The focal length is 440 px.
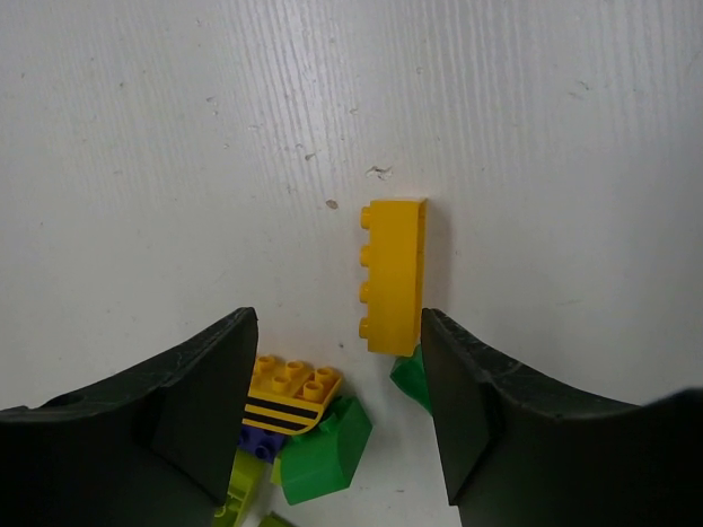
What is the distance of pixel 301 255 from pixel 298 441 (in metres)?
0.088

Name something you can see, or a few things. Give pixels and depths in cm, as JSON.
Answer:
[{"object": "yellow brick", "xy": [393, 275], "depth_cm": 17.7}, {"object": "dark green brick", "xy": [322, 450], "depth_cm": 19.4}, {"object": "yellow-orange striped brick", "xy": [288, 397], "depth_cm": 20.0}]

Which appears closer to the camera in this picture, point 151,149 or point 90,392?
point 90,392

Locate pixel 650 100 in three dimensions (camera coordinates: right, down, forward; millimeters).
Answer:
(115, -63, 169)

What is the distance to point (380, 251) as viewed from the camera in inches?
6.92

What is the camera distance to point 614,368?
7.51 inches

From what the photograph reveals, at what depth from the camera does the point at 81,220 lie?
0.816ft

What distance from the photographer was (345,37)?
0.634 ft

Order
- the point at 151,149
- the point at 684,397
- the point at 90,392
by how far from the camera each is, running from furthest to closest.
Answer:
the point at 151,149 > the point at 90,392 > the point at 684,397

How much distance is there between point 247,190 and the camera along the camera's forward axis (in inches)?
8.62

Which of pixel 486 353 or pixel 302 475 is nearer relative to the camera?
pixel 486 353

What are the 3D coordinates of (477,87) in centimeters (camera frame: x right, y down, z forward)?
(5.3, -7.3, 18.4)

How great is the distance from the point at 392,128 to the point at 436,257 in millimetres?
61

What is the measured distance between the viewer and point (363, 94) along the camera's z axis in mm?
196

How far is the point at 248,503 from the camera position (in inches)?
9.50

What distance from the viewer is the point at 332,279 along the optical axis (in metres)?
0.217
